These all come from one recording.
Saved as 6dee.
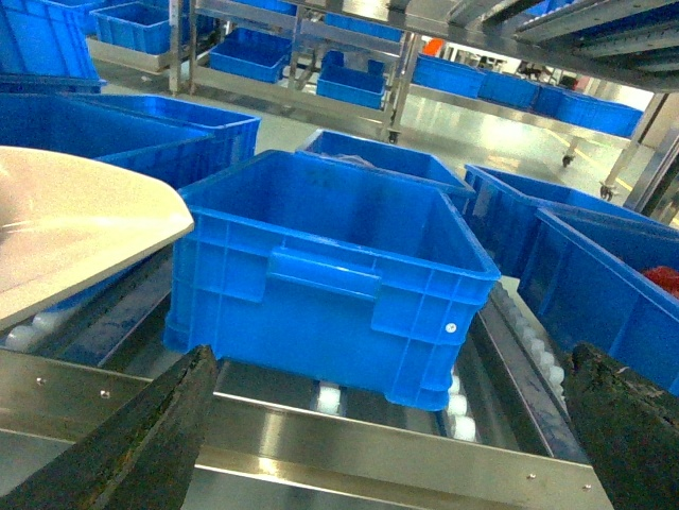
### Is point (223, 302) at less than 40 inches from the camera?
Yes.

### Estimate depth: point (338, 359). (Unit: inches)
16.7

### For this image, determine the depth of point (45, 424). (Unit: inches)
15.5

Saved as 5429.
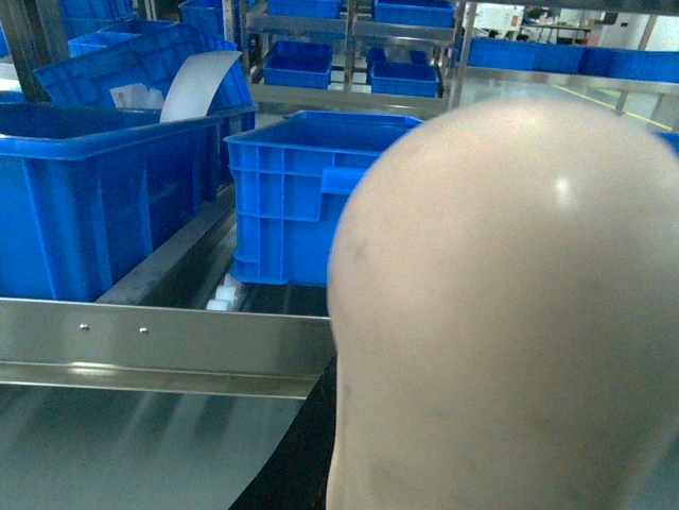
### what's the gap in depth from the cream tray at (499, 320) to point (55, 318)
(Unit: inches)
13.5

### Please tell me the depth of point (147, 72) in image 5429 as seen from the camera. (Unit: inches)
31.6

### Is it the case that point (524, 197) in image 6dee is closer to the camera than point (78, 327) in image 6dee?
No.

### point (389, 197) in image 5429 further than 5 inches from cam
No.

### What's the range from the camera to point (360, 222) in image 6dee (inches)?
31.1

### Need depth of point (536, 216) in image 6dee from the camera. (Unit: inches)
31.0

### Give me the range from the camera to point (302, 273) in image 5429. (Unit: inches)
19.3

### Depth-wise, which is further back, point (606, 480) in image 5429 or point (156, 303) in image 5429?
point (156, 303) in image 5429

